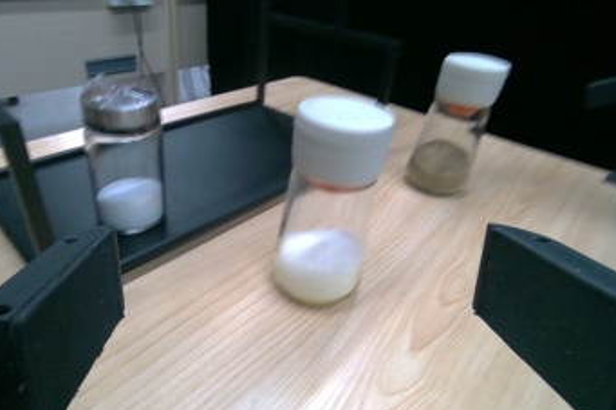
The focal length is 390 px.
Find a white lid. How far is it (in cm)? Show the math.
Location: (344, 123)
Endpoints: (294, 129), (386, 150)
Size in the image = sqrt((386 - 294)^2 + (150 - 129)^2) = 94 px
Physical size ≈ 5.2 cm
Distance from the camera = focal length * physical size / size in the image = 390 * 5.2 / 94 = 21.6 cm
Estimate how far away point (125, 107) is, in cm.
26.3
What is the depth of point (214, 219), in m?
0.336
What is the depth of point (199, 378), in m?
0.227
